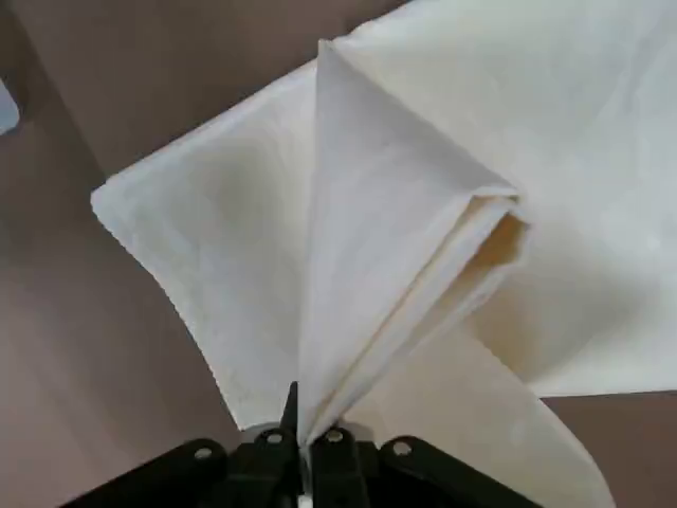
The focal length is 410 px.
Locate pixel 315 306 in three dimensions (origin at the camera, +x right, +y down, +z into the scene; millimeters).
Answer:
(-8, 16, 134)

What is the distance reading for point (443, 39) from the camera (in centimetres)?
20.5

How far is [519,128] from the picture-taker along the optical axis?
0.692 feet

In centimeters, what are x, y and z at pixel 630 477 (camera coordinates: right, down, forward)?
(19.7, 15.0, 27.6)

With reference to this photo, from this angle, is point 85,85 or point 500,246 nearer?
point 500,246

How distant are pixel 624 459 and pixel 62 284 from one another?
459mm

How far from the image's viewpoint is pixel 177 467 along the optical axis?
9.7cm

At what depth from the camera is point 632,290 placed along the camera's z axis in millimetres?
228

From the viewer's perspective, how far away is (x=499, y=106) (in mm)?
210

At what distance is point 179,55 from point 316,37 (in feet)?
0.300

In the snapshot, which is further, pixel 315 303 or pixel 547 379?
pixel 547 379

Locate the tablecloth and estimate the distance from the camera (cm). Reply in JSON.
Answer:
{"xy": [401, 245], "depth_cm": 12.2}

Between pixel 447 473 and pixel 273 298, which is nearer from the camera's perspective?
pixel 447 473

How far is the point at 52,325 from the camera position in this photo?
0.385 metres

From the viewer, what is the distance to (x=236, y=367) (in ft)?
1.088

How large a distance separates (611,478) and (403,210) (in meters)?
0.282

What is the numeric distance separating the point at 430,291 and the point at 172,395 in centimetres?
33.2

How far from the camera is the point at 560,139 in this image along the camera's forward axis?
209mm
